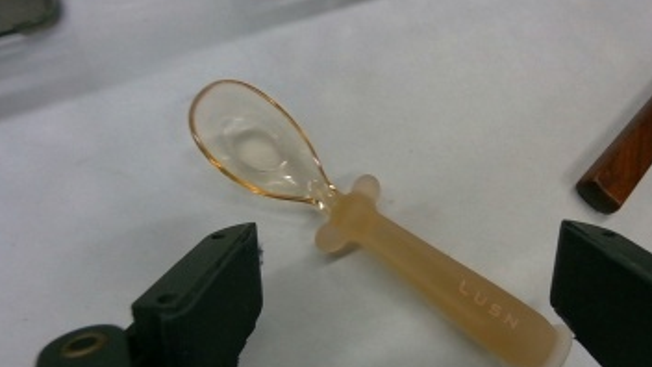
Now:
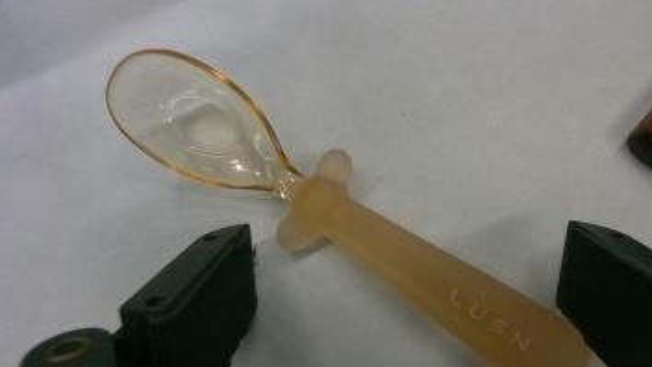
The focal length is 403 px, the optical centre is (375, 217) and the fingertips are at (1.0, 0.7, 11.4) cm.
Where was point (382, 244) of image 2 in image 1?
[402, 250]
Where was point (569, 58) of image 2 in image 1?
[535, 119]
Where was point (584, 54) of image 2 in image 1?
[546, 117]
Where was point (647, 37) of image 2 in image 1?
[590, 109]
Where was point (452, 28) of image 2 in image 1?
[449, 87]
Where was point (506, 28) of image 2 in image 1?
[490, 92]
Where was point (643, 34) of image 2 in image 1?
[588, 106]
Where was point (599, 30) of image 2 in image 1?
[557, 100]
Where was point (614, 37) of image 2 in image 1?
[567, 107]
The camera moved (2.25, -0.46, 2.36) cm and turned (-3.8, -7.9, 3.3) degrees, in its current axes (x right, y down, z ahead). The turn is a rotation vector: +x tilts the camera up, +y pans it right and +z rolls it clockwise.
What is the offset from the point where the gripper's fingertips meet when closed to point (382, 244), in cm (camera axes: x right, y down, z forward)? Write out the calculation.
In image 1: (402, 250)
Lens distortion: small
Corrected for the turn = (402, 250) rotated by (3.8, 7.9, -3.3) degrees = (460, 220)
Disparity in x = 460 - 382 = 78 px
Pixels from centre = 460 - 375 = 85 px
Depth = (focal length * move right - pixels from centre * move ahead) / disparity = (403 * 2.25 - 85 * 2.36) / 78 = (906.75 - 200.6) / 78 = 706.15 / 78 = 9.1 cm
Right of the camera = (x - centre x) * depth / focal length = (382 - 375) * 9.1 / 403 = 0.2 cm
Down from the camera = (y - centre y) * depth / focal length = (244 - 217) * 9.1 / 403 = 0.6 cm
Offset = (right, down, depth) - fingertips = (0.2, 0.6, 9.1) - (1.0, 0.7, 11.4) = (-0.8, -0.1, -2.3) cm
Would closing now pinch that exact spot? yes
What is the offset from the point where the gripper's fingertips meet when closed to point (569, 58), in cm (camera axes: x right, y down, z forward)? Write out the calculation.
In image 1: (535, 119)
Lens distortion: small
Corrected for the turn = (535, 119) rotated by (3.8, 7.9, -3.3) degrees = (600, 71)
Disparity in x = 600 - 569 = 31 px
Pixels from centre = 600 - 375 = 225 px
Depth = (focal length * move right - pixels from centre * move ahead) / disparity = (403 * 2.25 - 225 * 2.36) / 31 = (906.75 - 531) / 31 = 375.75 / 31 = 12.1 cm
Right of the camera = (x - centre x) * depth / focal length = (569 - 375) * 12.1 / 403 = 5.8 cm
Down from the camera = (y - centre y) * depth / focal length = (58 - 217) * 12.1 / 403 = -4.8 cm
Offset = (right, down, depth) - fingertips = (5.8, -4.8, 12.1) - (1.0, 0.7, 11.4) = (4.8, -5.5, 0.7) cm
Would closing now pinch that exact spot? no
